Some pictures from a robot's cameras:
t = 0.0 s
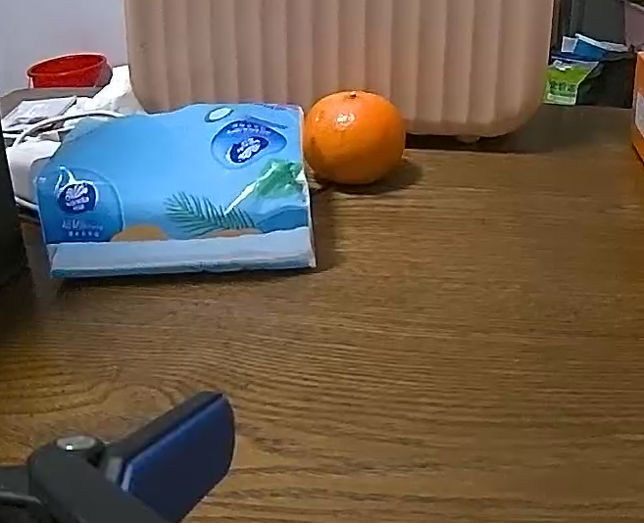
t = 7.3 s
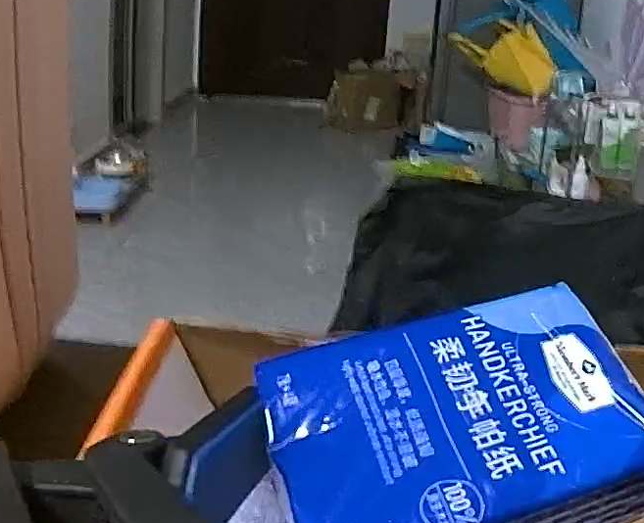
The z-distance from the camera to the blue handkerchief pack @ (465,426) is 130mm.
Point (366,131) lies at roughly 3997mm from the camera.
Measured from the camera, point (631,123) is 1623mm away.
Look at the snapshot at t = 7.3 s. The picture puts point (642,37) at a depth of 1924mm.
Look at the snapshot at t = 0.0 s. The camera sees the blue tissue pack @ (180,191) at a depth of 342mm.
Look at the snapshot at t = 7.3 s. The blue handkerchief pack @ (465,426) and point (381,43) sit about 4576mm from each other.
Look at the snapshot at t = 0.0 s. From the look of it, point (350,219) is 417mm from the camera.
